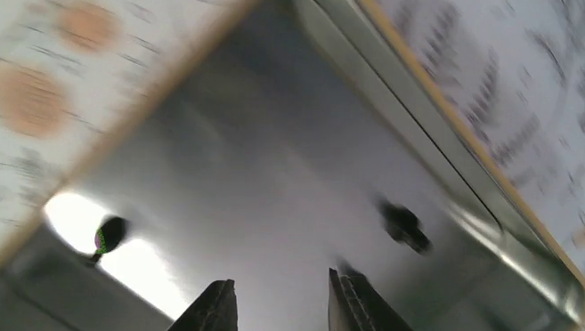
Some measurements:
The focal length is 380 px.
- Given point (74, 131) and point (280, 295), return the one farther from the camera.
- Point (280, 295).
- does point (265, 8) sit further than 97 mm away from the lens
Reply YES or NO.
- YES.
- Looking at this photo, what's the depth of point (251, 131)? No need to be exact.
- Roughly 164 mm.
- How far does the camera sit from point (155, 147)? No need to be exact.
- Roughly 159 mm.
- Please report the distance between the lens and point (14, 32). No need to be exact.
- Roughly 141 mm.
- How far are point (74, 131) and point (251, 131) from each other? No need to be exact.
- Roughly 74 mm.
